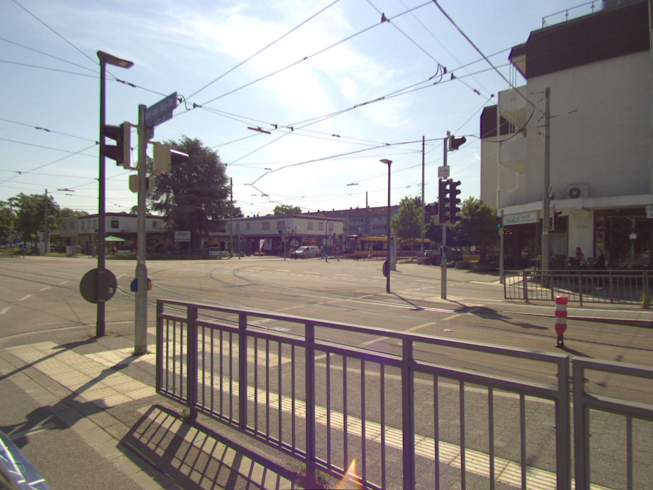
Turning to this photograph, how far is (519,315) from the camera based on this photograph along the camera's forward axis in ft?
32.7

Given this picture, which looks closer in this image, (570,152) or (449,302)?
(449,302)

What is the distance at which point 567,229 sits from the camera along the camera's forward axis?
65.2 ft

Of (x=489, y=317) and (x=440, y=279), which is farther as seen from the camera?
(x=440, y=279)

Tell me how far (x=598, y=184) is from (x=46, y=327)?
21619 mm

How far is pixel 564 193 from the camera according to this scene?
65.1 feet

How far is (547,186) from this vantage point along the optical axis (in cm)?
2035

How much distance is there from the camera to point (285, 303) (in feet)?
38.4

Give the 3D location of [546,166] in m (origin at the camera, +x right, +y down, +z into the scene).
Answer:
(9.51, -3.28, 17.63)

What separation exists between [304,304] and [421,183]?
30.5 meters

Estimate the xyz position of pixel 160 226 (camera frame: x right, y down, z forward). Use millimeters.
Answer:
(-31344, -3397, 76885)

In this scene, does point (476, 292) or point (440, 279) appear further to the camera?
point (440, 279)

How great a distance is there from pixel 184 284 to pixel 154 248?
58.4 m

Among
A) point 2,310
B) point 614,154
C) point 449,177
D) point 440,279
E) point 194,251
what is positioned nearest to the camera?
point 2,310

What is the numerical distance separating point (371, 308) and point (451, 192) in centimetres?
453

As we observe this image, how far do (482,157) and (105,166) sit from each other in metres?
30.8

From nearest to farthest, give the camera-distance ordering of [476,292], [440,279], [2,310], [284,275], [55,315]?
[55,315] < [2,310] < [476,292] < [440,279] < [284,275]

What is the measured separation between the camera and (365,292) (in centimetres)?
1501

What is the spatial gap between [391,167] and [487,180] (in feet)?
66.8

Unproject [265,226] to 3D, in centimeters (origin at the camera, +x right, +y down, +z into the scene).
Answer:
(-1129, -323, 7512)

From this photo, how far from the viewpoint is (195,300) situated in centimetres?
1246

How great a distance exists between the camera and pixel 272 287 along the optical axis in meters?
16.5

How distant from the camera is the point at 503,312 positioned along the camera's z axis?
1048 centimetres
